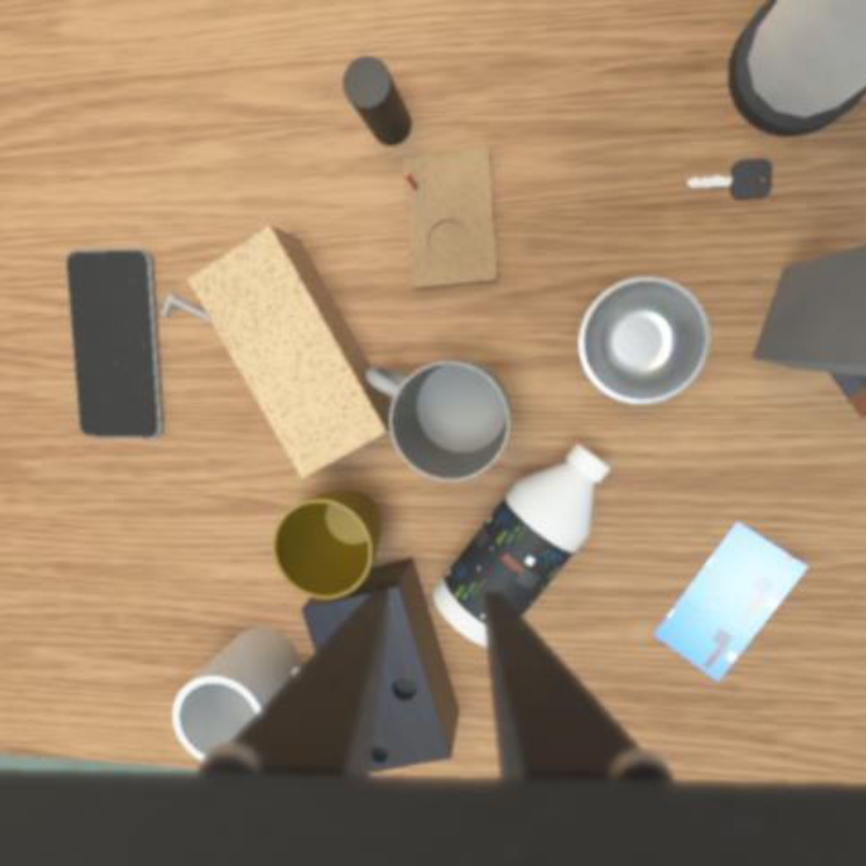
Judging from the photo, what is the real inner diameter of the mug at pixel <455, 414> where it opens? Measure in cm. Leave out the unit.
7.4
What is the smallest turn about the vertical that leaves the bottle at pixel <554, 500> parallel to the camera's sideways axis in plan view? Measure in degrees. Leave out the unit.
55
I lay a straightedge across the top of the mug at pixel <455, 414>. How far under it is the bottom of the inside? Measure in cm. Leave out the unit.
9.2
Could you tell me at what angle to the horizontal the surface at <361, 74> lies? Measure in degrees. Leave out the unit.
0
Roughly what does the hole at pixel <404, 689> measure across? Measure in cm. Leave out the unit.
1.9
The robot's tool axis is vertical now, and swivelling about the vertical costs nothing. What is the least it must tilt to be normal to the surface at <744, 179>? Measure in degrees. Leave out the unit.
0
